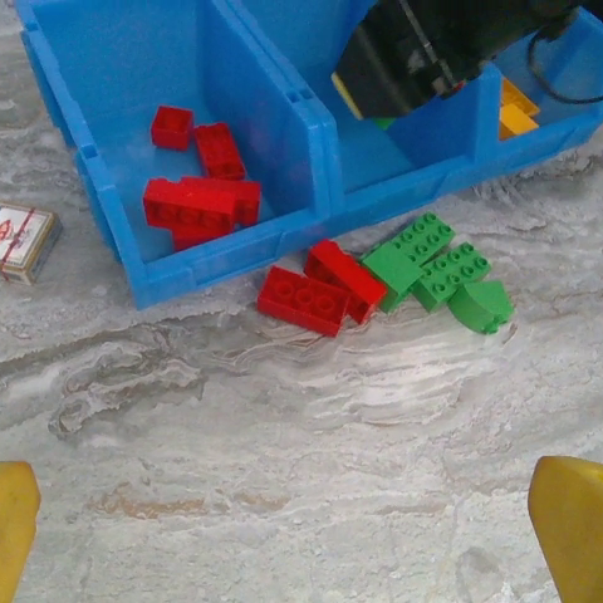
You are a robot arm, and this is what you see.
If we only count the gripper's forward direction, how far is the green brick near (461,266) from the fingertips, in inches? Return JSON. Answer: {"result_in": 12.0}
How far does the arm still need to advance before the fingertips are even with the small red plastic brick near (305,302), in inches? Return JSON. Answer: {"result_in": 10.4}
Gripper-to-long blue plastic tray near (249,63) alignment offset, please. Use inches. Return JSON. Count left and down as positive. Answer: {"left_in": 0.9, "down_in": -2.9}
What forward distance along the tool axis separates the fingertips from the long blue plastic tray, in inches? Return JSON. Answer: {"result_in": 13.4}
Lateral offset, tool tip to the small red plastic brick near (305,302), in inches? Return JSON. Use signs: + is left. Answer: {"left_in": -0.8}
